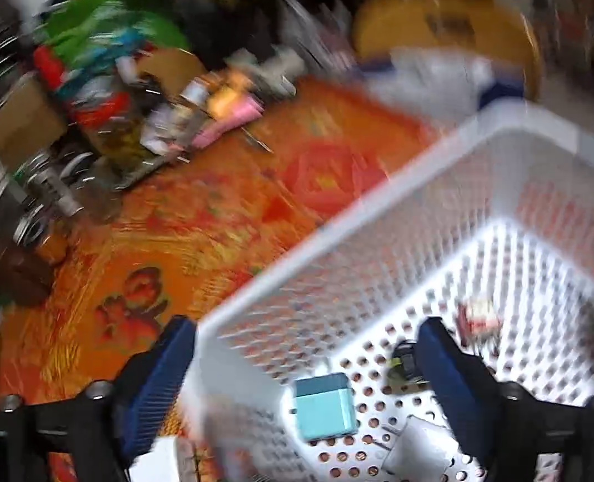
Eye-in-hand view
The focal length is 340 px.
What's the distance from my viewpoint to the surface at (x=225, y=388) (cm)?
Approximately 17.9 centimeters
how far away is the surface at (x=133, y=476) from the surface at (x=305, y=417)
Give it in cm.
Approximately 16.6 centimeters
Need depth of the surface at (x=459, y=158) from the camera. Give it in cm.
Approximately 21.7 centimeters
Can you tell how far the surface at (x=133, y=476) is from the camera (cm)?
Approximately 21.6 centimeters
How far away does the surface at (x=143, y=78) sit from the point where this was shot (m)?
Approximately 0.877 meters
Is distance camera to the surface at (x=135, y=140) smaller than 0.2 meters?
No
